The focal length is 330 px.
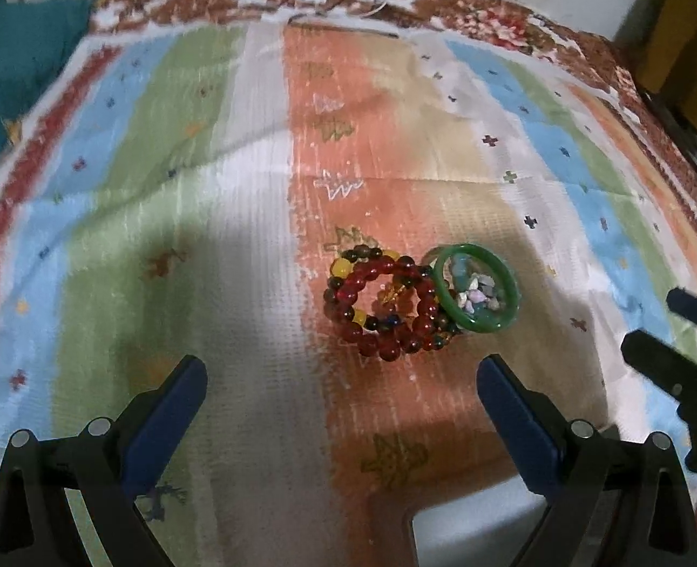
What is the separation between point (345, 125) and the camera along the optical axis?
301 mm

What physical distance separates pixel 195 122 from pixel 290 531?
0.358 metres

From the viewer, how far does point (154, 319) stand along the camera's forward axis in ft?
0.634

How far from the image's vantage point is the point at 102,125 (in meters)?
0.273

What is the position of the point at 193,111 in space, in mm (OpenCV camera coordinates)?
(-167, -183, 295)

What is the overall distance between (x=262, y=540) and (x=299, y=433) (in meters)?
0.070

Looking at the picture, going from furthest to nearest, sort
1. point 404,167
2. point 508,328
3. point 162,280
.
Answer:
point 404,167
point 508,328
point 162,280

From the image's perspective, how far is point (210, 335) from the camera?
0.644 ft

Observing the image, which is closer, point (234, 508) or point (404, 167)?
point (234, 508)

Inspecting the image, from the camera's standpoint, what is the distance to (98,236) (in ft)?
0.679

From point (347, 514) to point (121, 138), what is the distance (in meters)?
0.387

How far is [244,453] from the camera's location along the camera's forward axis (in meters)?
0.163

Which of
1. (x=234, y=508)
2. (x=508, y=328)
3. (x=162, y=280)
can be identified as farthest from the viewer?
(x=508, y=328)

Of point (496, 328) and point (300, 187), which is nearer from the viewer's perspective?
point (496, 328)

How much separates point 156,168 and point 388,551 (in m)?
0.345

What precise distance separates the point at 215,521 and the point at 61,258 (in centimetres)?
22.5

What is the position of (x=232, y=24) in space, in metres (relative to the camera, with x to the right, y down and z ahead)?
(-0.203, -0.451, 0.423)

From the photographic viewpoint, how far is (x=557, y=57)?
2.073 ft

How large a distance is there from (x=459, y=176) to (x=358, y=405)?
23.7 centimetres

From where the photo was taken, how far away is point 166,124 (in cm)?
28.2

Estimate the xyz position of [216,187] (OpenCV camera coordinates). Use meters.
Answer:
(-0.107, -0.077, 0.245)

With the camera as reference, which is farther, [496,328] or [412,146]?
[412,146]

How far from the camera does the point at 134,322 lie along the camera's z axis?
18.9 centimetres
